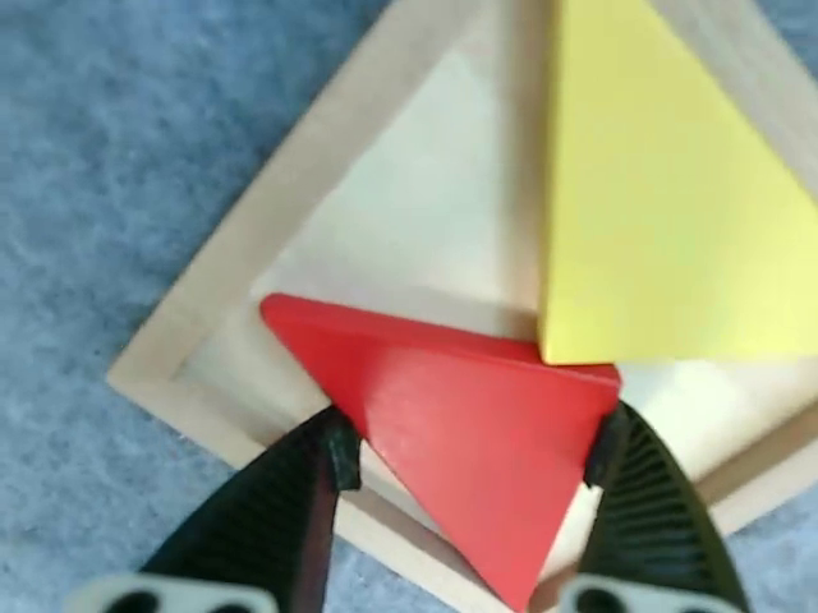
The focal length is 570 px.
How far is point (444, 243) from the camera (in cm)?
9.6
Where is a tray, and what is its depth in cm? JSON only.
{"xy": [219, 280], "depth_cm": 9.9}
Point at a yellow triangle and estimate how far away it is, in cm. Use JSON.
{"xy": [651, 203], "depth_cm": 8.5}
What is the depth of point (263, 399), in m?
0.114
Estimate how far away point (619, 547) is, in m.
0.081
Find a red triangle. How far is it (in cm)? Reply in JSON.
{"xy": [435, 404], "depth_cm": 10.8}
